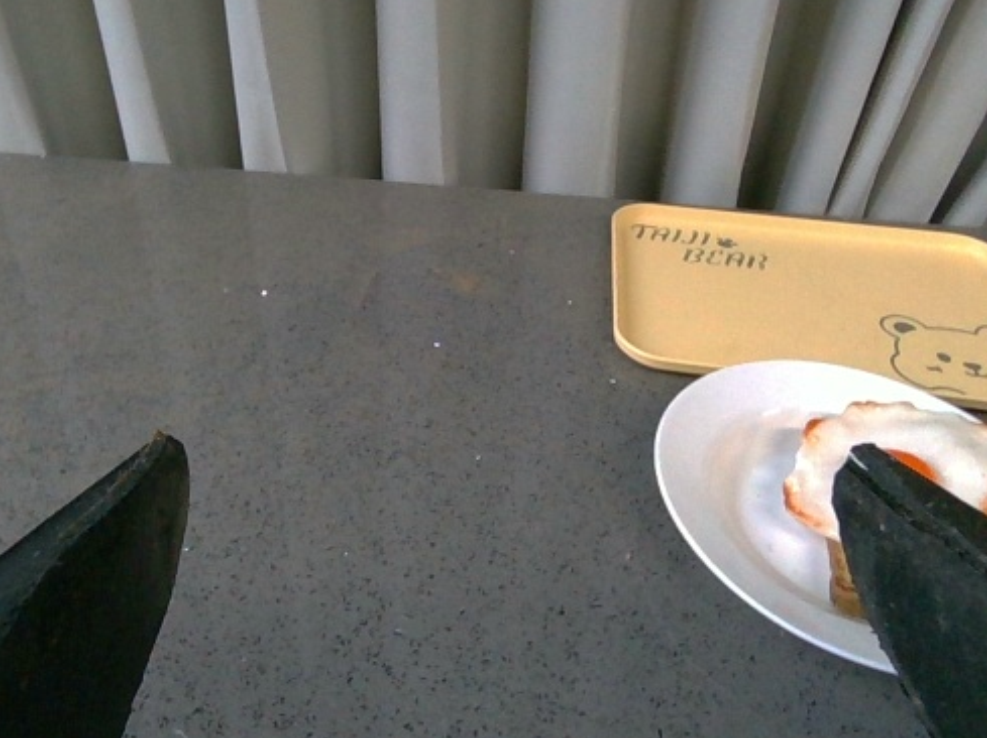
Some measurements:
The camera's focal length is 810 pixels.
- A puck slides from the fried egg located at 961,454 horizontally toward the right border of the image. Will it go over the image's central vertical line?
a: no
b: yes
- a
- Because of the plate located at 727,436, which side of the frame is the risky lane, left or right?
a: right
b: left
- a
